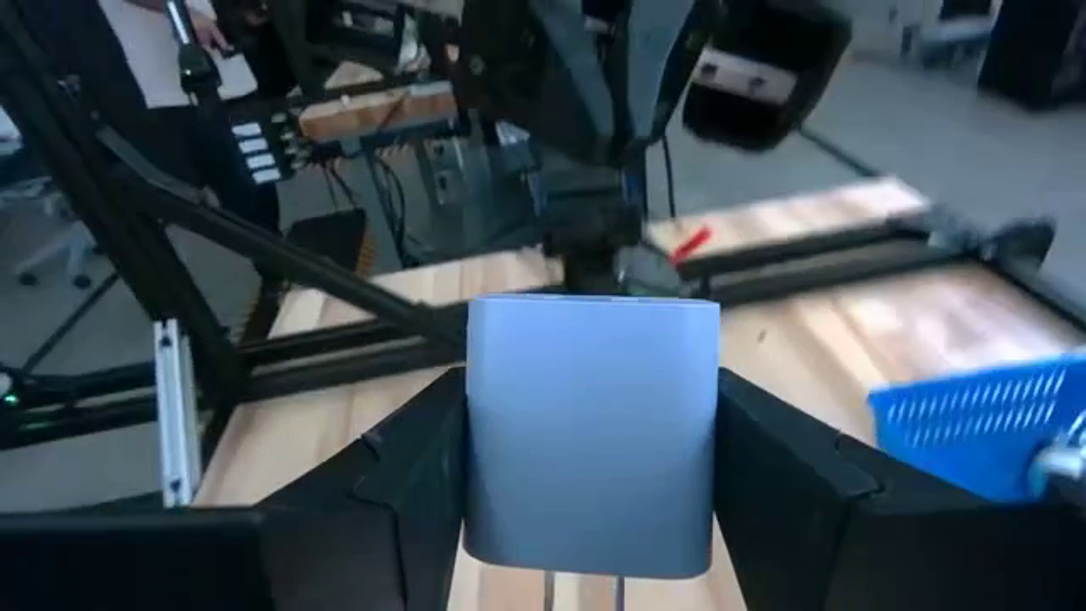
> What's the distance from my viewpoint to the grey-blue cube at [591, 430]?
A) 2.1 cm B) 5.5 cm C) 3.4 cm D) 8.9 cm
D) 8.9 cm
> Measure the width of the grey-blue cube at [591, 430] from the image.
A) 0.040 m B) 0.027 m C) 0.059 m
A) 0.040 m
